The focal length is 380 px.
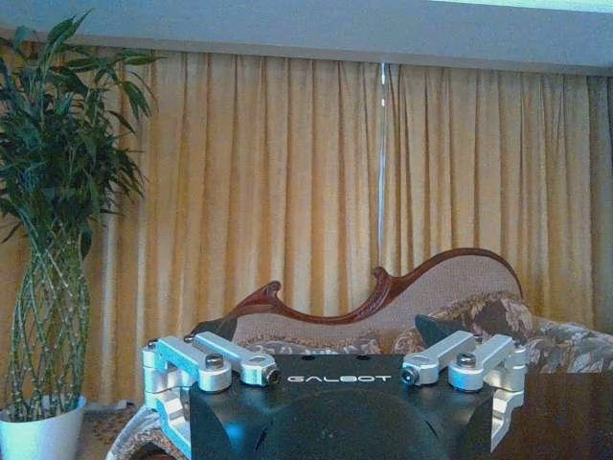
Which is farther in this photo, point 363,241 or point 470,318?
point 363,241

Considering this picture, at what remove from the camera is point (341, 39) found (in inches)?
86.18

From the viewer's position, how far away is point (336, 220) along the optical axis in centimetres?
250.0

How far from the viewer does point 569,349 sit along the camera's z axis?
143.9 cm

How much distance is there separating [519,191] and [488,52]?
98.0 cm

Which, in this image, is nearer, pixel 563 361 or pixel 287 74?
pixel 563 361

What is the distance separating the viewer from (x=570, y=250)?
8.802ft

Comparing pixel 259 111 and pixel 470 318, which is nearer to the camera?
pixel 470 318

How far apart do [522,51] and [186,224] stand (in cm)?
232.3

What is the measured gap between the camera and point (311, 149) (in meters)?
2.50

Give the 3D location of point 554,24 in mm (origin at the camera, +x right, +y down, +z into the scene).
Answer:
(1287, -1101, 1958)

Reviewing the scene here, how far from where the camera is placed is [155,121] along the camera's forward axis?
2.39 m

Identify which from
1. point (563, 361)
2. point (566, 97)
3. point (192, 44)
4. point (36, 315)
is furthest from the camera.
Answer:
point (566, 97)

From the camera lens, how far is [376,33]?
209.3cm

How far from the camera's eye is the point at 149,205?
7.834ft

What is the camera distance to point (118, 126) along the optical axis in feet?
7.73

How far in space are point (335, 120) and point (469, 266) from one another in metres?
1.27

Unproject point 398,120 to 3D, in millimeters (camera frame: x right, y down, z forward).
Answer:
(623, -785, 2580)

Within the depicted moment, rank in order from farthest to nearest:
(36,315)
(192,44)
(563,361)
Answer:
1. (192,44)
2. (36,315)
3. (563,361)

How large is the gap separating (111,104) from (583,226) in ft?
10.84

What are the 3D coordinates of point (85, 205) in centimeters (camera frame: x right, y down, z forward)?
(-103.7, -13.7, 174.8)

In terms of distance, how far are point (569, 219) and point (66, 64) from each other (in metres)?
3.24

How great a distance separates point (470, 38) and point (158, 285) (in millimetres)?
2371
